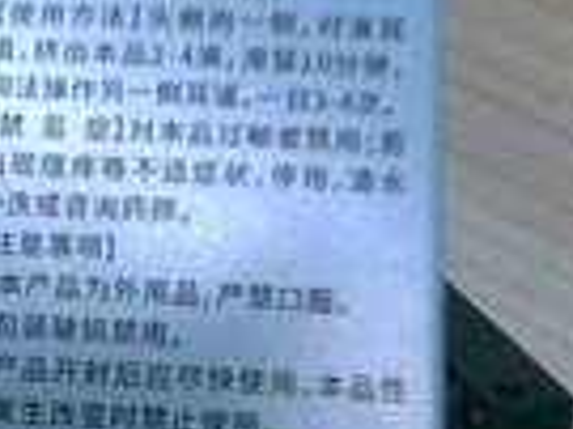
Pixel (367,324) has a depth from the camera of 7.2cm.
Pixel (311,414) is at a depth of 6.9cm.
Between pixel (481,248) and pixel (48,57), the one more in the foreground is pixel (48,57).
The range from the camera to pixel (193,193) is 7.1cm.
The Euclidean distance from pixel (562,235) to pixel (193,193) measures 10.7cm.
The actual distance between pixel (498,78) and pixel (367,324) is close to 10.7cm.
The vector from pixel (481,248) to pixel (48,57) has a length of 10.5cm.
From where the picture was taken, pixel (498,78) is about 17.0cm away.
